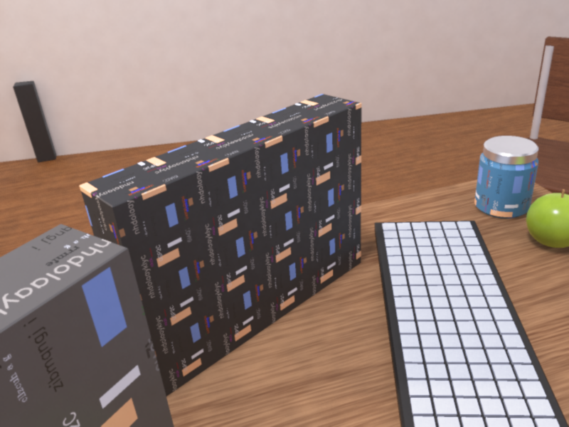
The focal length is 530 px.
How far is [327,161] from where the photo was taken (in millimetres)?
540

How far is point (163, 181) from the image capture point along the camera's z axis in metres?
0.416

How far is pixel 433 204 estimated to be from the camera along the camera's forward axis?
760 mm

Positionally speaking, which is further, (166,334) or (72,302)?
(166,334)

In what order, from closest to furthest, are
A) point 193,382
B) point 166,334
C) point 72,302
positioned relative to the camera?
point 72,302, point 166,334, point 193,382

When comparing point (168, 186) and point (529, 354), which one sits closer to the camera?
point (168, 186)

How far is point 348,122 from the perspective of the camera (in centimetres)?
54.3

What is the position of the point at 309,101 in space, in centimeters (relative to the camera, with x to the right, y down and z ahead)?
(2.7, -11.9, 56.2)

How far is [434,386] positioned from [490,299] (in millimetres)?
138

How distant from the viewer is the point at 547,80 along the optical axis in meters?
1.995

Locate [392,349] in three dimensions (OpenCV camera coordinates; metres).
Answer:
(0.103, 0.129, 0.504)

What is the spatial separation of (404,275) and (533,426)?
0.704 feet

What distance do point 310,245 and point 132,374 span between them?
28.2 cm

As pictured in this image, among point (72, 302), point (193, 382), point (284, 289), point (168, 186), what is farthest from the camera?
point (284, 289)

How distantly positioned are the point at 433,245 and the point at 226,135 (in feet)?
0.984

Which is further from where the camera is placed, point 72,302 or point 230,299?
point 230,299

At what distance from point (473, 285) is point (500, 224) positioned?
16.9 cm

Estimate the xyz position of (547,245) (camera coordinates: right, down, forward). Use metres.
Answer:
(0.317, 0.038, 0.639)

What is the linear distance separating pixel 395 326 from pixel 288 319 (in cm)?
11.3

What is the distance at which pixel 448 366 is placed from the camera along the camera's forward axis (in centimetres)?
47.5

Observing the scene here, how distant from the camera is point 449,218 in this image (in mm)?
724

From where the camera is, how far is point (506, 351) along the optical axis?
1.603 ft

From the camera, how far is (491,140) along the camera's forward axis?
0.709 metres
